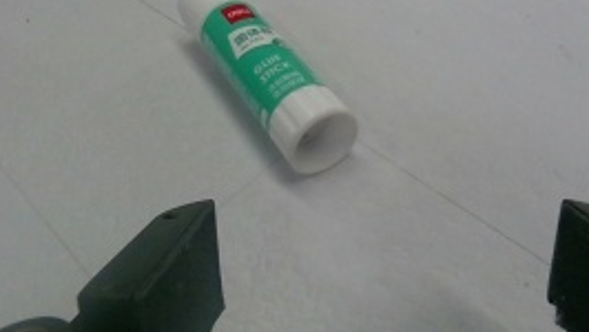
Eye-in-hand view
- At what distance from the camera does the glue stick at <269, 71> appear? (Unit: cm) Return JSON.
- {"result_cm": 16.0}
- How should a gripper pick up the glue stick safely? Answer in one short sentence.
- Close the jaws gently across the middle of the tube so it doesn't roll away or get crushed.
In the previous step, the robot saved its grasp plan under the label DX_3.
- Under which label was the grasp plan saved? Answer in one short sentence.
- The grasp plan was saved under the label DX_3.
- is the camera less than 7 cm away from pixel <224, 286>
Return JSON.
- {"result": false}
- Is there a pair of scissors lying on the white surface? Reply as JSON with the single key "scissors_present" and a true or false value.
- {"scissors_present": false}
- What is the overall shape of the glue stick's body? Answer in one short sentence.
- The glue stick's body is a cylinder.
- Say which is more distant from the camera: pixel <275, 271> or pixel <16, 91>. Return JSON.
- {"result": "pixel <16, 91>"}
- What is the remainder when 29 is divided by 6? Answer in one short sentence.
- The remainder is 5.
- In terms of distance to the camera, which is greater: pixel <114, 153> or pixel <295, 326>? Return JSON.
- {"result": "pixel <114, 153>"}
